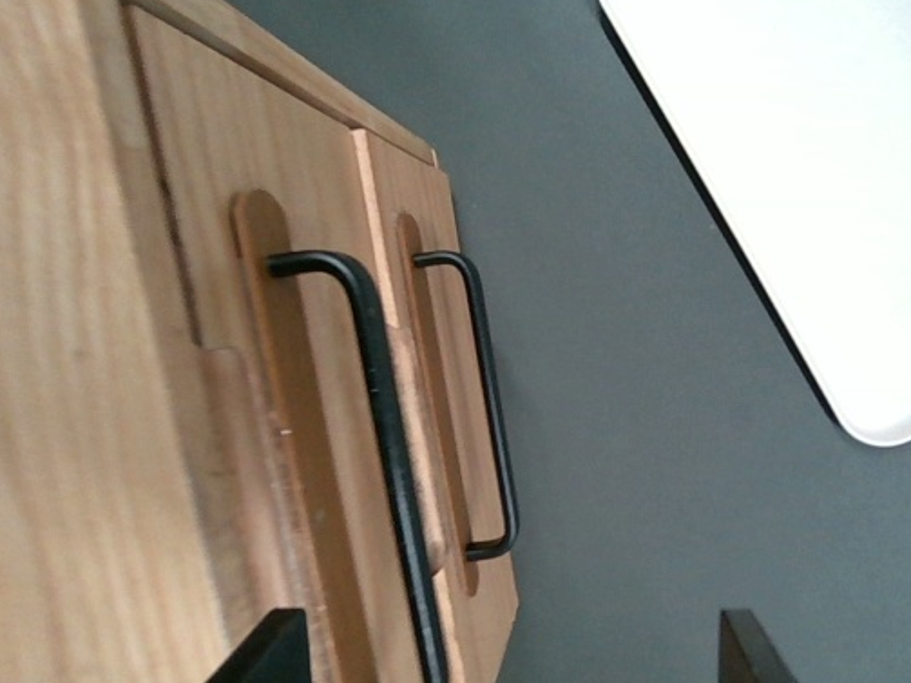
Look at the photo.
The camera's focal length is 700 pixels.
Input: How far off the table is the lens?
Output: Approximately 492 mm.
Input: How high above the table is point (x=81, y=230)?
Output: Approximately 334 mm.
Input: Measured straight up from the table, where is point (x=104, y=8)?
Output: Approximately 324 mm.
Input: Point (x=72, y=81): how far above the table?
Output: Approximately 334 mm.
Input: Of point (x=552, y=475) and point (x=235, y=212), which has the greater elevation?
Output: Point (x=235, y=212).
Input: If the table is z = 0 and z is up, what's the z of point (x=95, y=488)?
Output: Approximately 334 mm.
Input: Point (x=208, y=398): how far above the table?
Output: Approximately 320 mm.
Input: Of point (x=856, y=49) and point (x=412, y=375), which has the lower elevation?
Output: Point (x=856, y=49).
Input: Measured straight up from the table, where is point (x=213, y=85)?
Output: Approximately 280 mm.
